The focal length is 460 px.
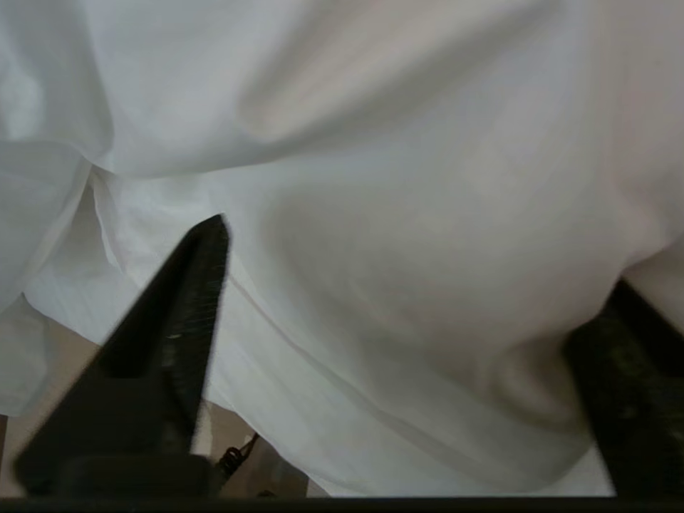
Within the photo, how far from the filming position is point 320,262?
0.13 m

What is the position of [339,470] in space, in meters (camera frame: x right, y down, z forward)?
(-0.001, 0.070, 0.150)

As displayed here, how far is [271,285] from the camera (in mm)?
145

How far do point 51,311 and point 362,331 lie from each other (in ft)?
0.98

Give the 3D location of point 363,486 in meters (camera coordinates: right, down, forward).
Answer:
(0.007, 0.074, 0.147)

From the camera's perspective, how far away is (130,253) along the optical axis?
8.37 inches

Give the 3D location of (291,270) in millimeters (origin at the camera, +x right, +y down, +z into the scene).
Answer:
(-15, 4, 137)

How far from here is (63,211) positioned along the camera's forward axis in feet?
0.68

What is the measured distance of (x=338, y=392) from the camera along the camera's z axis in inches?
5.68

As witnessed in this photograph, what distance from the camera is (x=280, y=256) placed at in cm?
13.8

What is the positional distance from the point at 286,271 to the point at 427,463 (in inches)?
2.74

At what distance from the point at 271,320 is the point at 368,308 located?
4.1 centimetres

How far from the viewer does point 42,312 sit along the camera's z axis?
35.0cm

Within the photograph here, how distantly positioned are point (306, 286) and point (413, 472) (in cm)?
6.4

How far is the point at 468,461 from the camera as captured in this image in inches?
4.92

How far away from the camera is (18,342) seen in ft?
1.17
